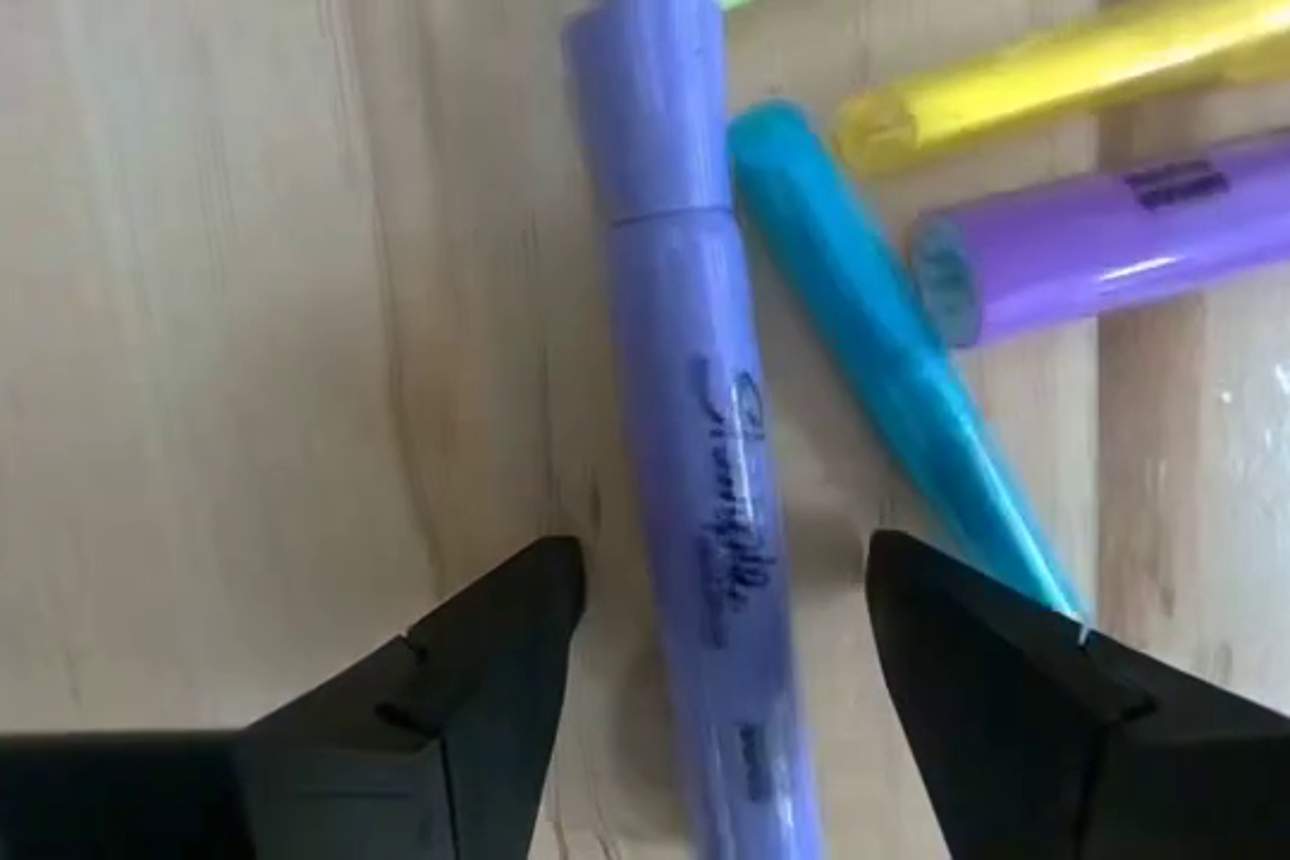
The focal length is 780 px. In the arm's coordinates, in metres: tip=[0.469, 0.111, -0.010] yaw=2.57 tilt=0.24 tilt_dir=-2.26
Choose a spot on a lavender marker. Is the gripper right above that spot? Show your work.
Lavender marker: at (686, 455)
Spot straight below the gripper: (729, 566)
Error right in the picture ≈ -0.007 m
Error up in the picture ≈ 0.019 m
Picture right, in the arm's axes = (cos(yaw), sin(yaw)) = (cos(2.57), sin(2.57)) = (-0.841, 0.541)
Picture up, in the arm's axes = (-sin(yaw), cos(yaw)) = (-0.541, -0.841)
Move = error right × picture right + error up × picture up = -0.007 × (-0.841, 0.541) + 0.019 × (-0.541, -0.841) = (-0.004, -0.020) m
Goal = tip + move = (0.469, 0.111) + (-0.004, -0.020) = (0.465, 0.091) m
Distance to move = √((-0.004)² + (-0.020)²) = 0.02040 m
Lined up (within 0.02 m)? 0.02040 ≥ 0.02, so no
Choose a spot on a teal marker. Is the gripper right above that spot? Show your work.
Teal marker: at (880, 359)
Spot straight below the gripper: (729, 566)
Error right in the picture ≈ 0.017 m
Error up in the picture ≈ 0.030 m
Picture right, in the arm's axes = (cos(yaw), sin(yaw)) = (cos(2.57), sin(2.57)) = (-0.841, 0.541)
Picture up, in the arm's axes = (-sin(yaw), cos(yaw)) = (-0.541, -0.841)
Move = error right × picture right + error up × picture up = 0.017 × (-0.841, 0.541) + 0.030 × (-0.541, -0.841) = (-0.031, -0.016) m
Goal = tip + move = (0.469, 0.111) + (-0.031, -0.016) = (0.438, 0.095) m
Distance to move = √((-0.031)² + (-0.016)²) = 0.035 m
Lined up (within 0.02 m)? 0.035 ≥ 0.02, so no
